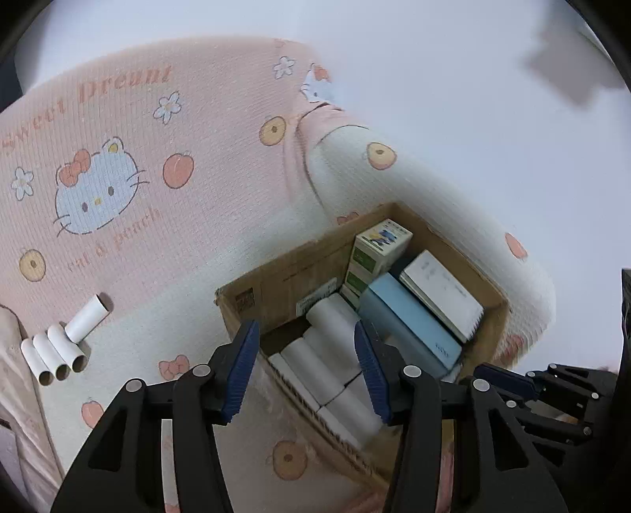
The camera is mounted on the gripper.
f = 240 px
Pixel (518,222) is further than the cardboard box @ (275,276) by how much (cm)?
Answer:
7.3 cm
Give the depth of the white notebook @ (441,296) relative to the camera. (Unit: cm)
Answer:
30.4 cm
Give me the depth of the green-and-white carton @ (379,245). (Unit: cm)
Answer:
31.8 cm
